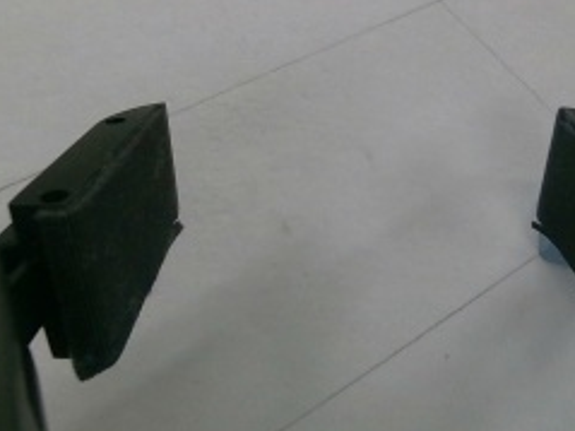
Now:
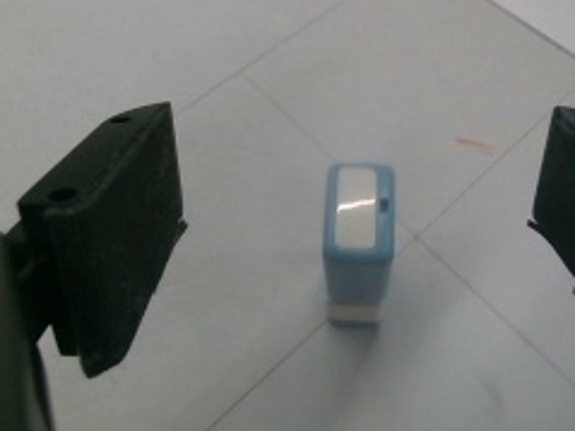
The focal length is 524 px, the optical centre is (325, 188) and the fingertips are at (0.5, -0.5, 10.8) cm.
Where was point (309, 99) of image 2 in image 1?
[512, 38]
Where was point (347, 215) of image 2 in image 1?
out of view
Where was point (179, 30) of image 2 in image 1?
out of view
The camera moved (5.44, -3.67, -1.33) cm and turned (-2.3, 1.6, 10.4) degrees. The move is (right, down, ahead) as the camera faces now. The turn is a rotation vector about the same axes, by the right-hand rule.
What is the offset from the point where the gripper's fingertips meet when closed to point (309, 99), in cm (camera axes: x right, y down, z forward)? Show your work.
Same point in image 1: (512, 38)
Lens distortion: small
With the camera's turn undone = (512, 38) rotated by (2.3, -1.6, -10.4) degrees = (466, -14)
Parallax in x = 466 - 309 = 157 px
Pixels from centre = 466 - 325 = 141 px
Depth = (focal length * move right - pixels from centre * move ahead) / parallax = (524 * 5.44 - 141 * (-1.33)) / 157 = (2850.56 - (-187.53)) / 157 = 3038.09 / 157 = 19.4 cm
Right of the camera = (x - centre x) * depth / focal length = (309 - 325) * 19.4 / 524 = -0.6 cm
Down from the camera = (y - centre y) * depth / focal length = (99 - 188) * 19.4 / 524 = -3.3 cm
Offset = (right, down, depth) - fingertips = (-0.6, -3.3, 19.4) - (0.5, -0.5, 10.8) = (-1.1, -2.8, 8.6) cm
Is that point where the fingertips would close? no
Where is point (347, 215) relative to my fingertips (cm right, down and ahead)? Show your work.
Same point in image 1: out of view, so can't triangulate
Depth ~ 10.5 cm
Right of the camera = (x - centre x) * depth / focal length = (347 - 325) * 10.5 / 524 = 0.4 cm
Down from the camera = (y - centre y) * depth / focal length = (215 - 188) * 10.5 / 524 = 0.5 cm
Offset = (right, down, depth) - fingertips = (0.4, 0.5, 10.5) - (0.5, -0.5, 10.8) = (-0.1, 1.0, -0.3) cm
Is that point where the fingertips would close? yes
